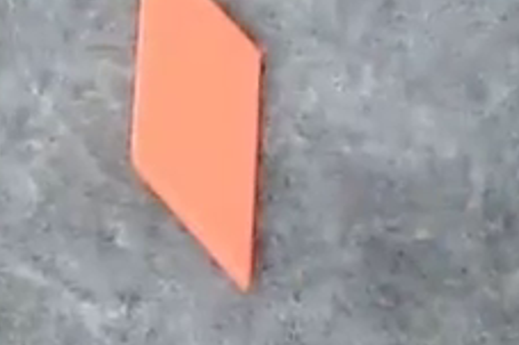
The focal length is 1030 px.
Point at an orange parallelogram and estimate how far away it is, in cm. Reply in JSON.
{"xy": [197, 142], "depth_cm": 20.6}
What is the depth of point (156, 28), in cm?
21.0
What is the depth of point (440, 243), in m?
0.21
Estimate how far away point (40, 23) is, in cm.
21.9
